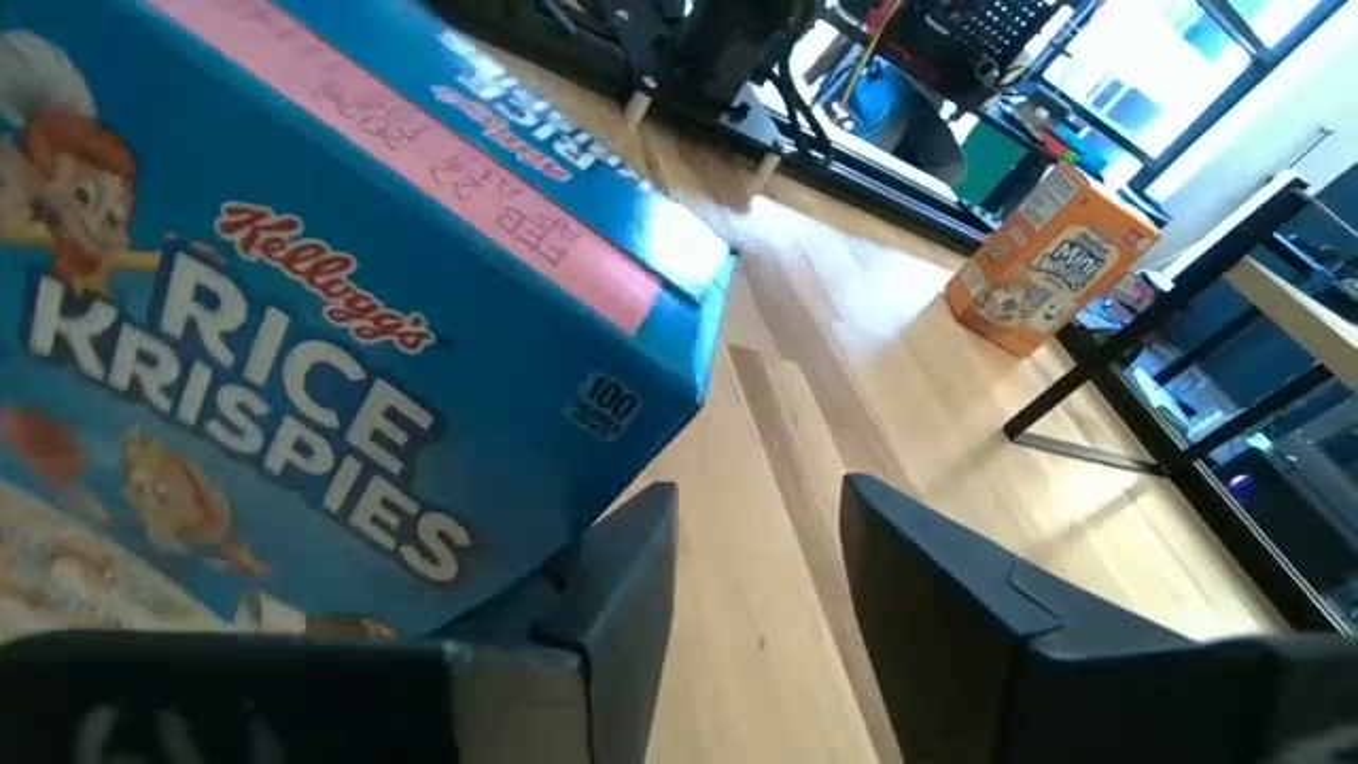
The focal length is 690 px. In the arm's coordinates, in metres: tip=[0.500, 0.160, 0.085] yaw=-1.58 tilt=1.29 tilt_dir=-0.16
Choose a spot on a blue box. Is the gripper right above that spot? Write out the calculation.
Blue box: at (366, 300)
Spot straight below the gripper: (554, 726)
Offset right in the image ≈ -0.061 m
Offset up in the image ≈ -0.009 m (measured parallel to the ground, though from here the point appears above the landing spot)
Image right, in the arm's axes = (cos(yaw), sin(yaw)) = (cos(-1.58), sin(-1.58)) = (-0.009, -1.000)
Image up, in the arm's axes = (-sin(yaw), cos(yaw)) = (1.000, -0.009)
Move = offset right × image right + offset up × image up = -0.061 × (-0.009, -1.000) + (-0.009) × (1.000, -0.009) = (-0.008, 0.061) m
Target = tip + move = (0.500, 0.160) + (-0.008, 0.061) = (0.492, 0.221) m
Length of the move = √((-0.008)² + 0.061²) = 0.062 m
Lined up (within 0.02 m)? 0.062 ≥ 0.02, so no
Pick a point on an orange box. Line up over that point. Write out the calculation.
Orange box: at (1068, 245)
Spot straight below the gripper: (554, 726)
Offset right in the image ≈ 0.278 m
Offset up in the image ≈ 0.345 m
Image right, in the arm's axes = (cos(yaw), sin(yaw)) = (cos(-1.58), sin(-1.58)) = (-0.009, -1.000)
Image up, in the arm's axes = (-sin(yaw), cos(yaw)) = (1.000, -0.009)
Move = offset right × image right + offset up × image up = 0.278 × (-0.009, -1.000) + 0.345 × (1.000, -0.009) = (0.342, -0.281) m
Target = tip + move = (0.500, 0.160) + (0.342, -0.281) = (0.842, -0.121) m
Length of the move = √(0.342² + (-0.281)²) = 0.443 m
Lined up already (within 0.02 m)? 0.443 ≥ 0.02, so no
